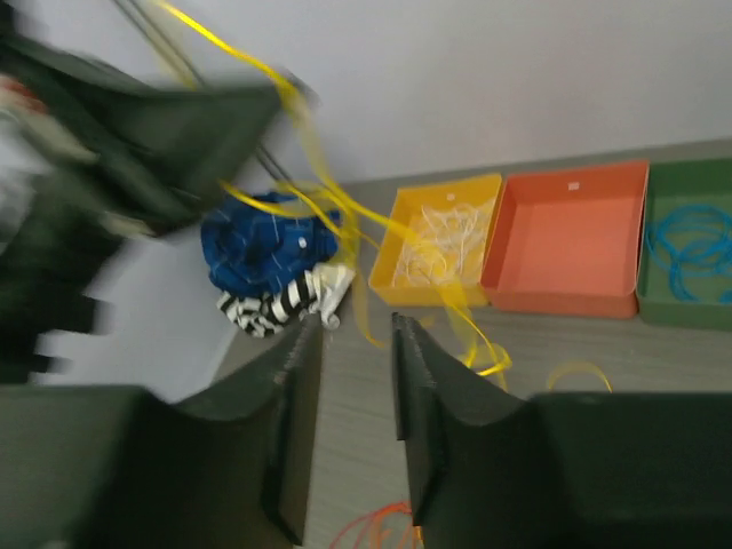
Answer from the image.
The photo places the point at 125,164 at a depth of 20.0 centimeters.
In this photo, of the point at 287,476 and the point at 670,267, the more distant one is the point at 670,267.
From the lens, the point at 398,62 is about 68.2 centimeters away.
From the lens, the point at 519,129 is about 70.8 centimeters away.
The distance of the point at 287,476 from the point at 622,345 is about 53.6 centimeters.
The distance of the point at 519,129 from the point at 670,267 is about 30.7 centimeters.
